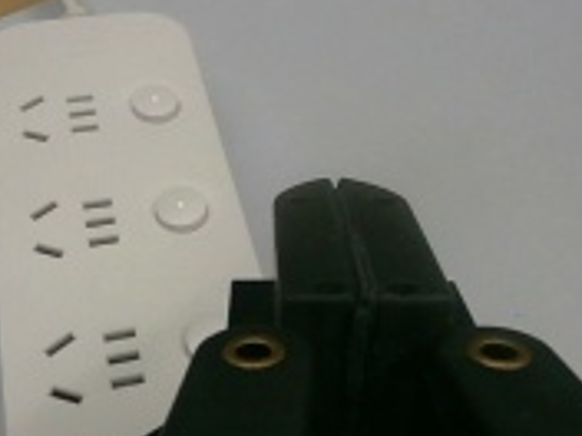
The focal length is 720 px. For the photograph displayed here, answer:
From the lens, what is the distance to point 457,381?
7.3cm

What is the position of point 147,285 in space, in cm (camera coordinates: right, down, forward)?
(-3.7, 1.7, 18.2)

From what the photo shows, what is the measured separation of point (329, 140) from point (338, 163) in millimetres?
12

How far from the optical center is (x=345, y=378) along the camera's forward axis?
8.4 cm

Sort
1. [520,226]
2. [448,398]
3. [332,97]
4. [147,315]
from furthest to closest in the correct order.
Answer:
1. [332,97]
2. [520,226]
3. [147,315]
4. [448,398]

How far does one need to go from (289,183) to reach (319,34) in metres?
0.08

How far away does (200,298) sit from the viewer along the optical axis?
7.15 inches

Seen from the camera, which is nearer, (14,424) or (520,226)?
(14,424)

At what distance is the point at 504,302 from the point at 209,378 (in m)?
0.18

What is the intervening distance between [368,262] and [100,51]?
0.567ft

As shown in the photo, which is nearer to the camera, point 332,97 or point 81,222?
point 81,222

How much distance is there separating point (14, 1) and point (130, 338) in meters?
0.22

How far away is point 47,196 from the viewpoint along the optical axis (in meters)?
0.20

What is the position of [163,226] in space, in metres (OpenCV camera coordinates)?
(-0.034, 0.002, 0.194)

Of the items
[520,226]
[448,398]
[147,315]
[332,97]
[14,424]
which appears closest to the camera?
[448,398]

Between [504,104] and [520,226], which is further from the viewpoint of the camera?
[504,104]

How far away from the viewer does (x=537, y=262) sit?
241mm

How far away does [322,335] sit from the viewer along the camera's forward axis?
3.27 inches

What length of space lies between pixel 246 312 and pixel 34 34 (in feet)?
0.59

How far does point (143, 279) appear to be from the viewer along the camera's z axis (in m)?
0.18

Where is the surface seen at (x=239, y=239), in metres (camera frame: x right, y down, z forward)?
(-0.014, 0.006, 0.196)

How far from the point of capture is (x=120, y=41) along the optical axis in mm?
240

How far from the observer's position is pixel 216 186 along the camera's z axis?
0.21 meters
